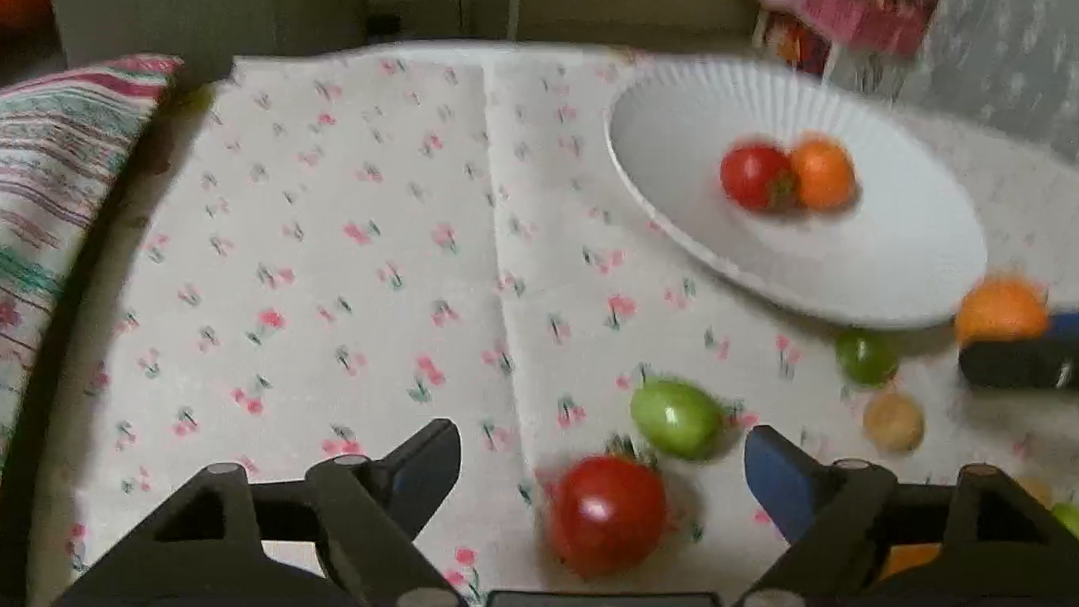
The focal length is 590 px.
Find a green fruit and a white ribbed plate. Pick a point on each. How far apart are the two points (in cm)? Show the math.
Green fruit: pixel (680, 418), depth ≈ 19.7 cm
White ribbed plate: pixel (895, 261), depth ≈ 27.7 cm
Difference across the image ≈ 13.8 cm
Depth difference = 27.7 - 19.7 = 8.0 cm
Straight-line distance = √(difference across the image² + depth difference²) = √(13.8² + 8.0²) = 16.0 cm
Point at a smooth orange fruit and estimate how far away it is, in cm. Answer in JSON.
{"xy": [1005, 307], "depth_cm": 15.6}
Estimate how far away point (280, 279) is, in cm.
23.4
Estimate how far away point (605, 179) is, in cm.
31.0
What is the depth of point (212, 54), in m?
0.316
